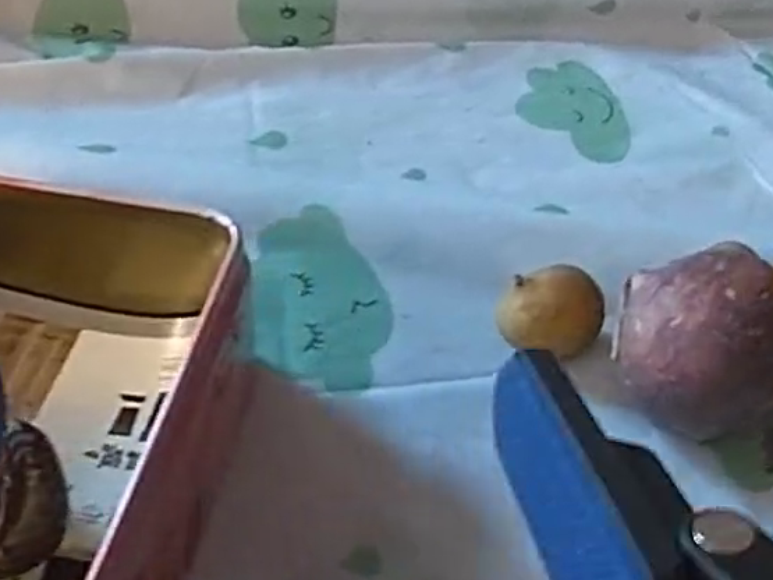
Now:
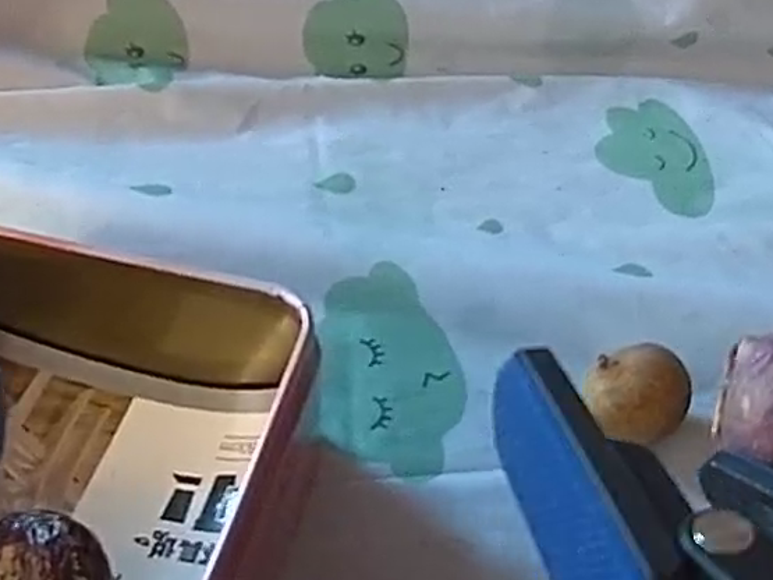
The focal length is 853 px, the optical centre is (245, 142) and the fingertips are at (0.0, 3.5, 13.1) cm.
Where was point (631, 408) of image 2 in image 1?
[546, 319]
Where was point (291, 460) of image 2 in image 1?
[226, 378]
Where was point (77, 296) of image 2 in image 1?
[28, 245]
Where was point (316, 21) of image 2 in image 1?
out of view
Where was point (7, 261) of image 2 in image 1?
out of view
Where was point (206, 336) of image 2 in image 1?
[149, 275]
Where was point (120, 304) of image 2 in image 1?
[68, 251]
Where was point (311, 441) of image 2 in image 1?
[247, 361]
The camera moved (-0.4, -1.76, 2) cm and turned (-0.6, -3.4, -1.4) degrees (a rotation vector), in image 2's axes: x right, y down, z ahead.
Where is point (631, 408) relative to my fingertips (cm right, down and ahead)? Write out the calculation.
In image 1: (546, 319)
Lens distortion: too large to triangulate
Depth ≈ 18.3 cm
Right of the camera ≈ 9.3 cm
Down from the camera ≈ 6.4 cm
Offset = (right, down, depth) − fingertips = (9.3, 6.4, 18.3) − (0.0, 3.5, 13.1) = (9.3, 2.9, 5.2) cm
Between the fingers? no
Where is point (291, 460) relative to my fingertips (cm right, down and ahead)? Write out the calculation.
In image 1: (226, 378)
Lens distortion: too large to triangulate
Depth ≈ 16.6 cm
Right of the camera ≈ 0.9 cm
Down from the camera ≈ 6.5 cm
Offset = (right, down, depth) − fingertips = (0.9, 6.5, 16.6) − (0.0, 3.5, 13.1) = (0.9, 3.0, 3.5) cm
Between the fingers? no
